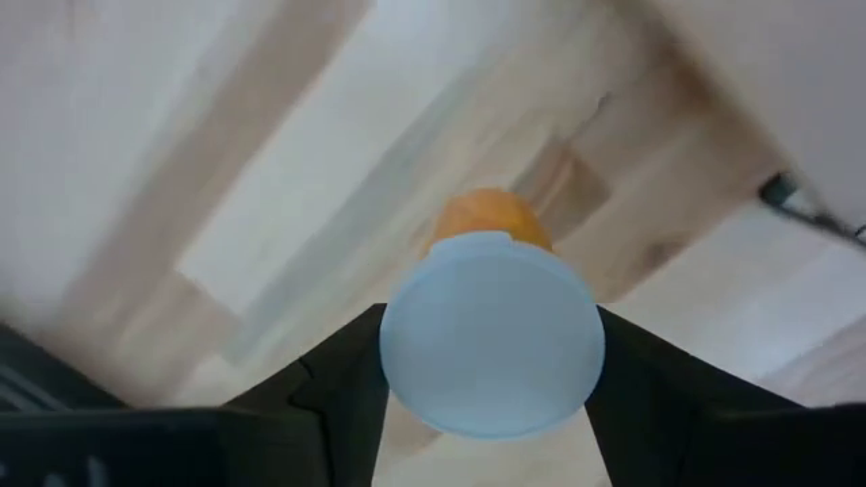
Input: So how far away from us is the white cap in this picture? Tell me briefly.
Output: Close to 8.3 centimetres.
